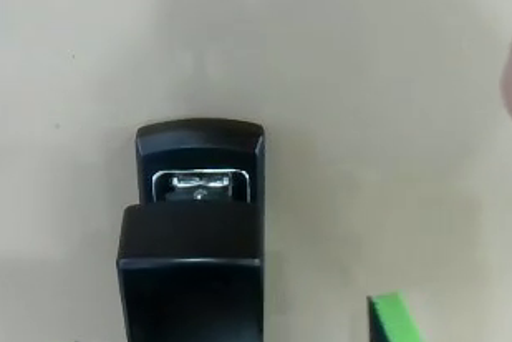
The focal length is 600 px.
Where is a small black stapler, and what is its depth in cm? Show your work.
Pixel: (196, 339)
Opposite edges: (125, 322), (262, 322)
Size in pixels = 262 − 125 = 137 px
Physical size ≈ 2.9 cm
Distance from the camera = focal length × physical size / size in pixels = 600 × 2.9 / 137 = 12.7 cm
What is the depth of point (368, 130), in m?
0.153
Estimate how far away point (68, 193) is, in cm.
15.2
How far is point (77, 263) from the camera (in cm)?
15.8
